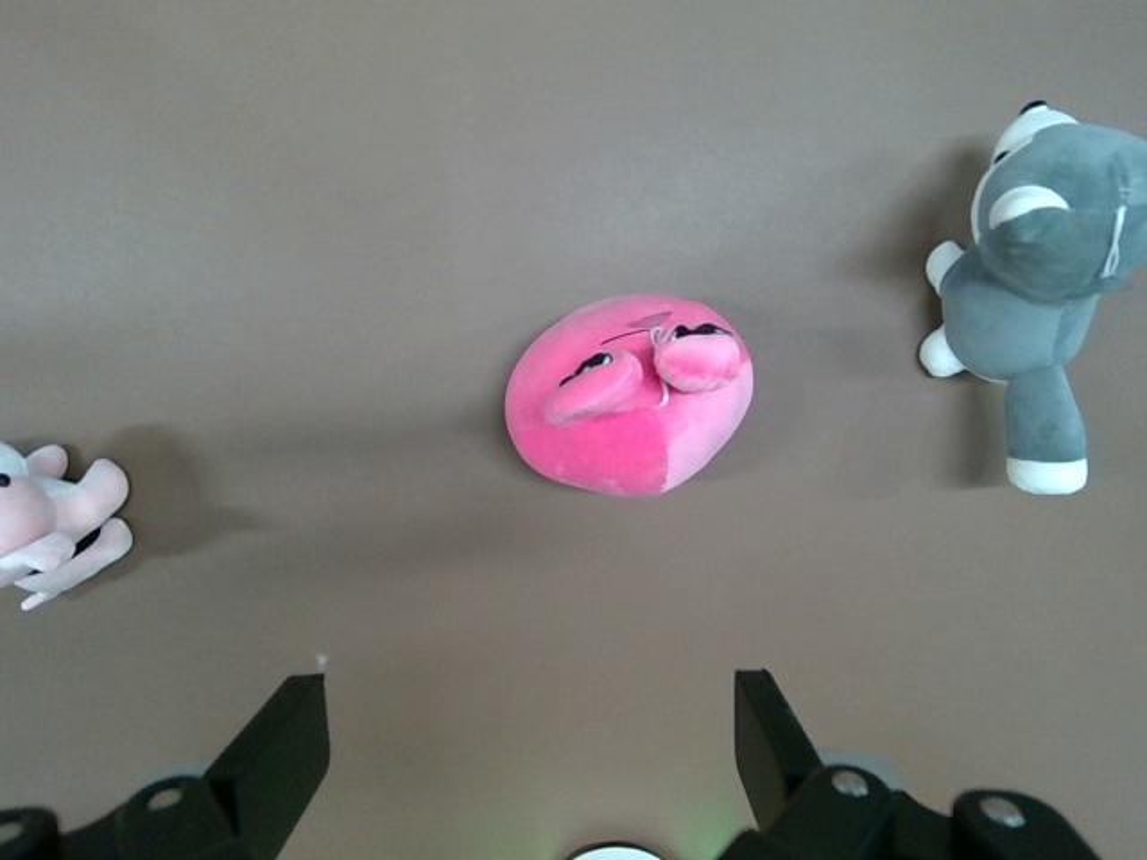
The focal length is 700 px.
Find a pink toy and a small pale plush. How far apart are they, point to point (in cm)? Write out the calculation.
Pink toy: at (633, 393), depth ≈ 44.1 cm
Small pale plush: at (56, 520), depth ≈ 53.2 cm
Difference in the image plane ≈ 44.9 cm
Depth difference = 53.2 - 44.1 = 9.1 cm
Total distance = √(difference in the image plane² + depth difference²) = √(44.9² + 9.1²) = 45.8 cm
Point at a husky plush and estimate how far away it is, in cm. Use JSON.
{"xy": [1042, 287], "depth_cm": 47.0}
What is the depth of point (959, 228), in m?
0.574
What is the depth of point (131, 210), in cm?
57.8
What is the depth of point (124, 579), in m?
0.639
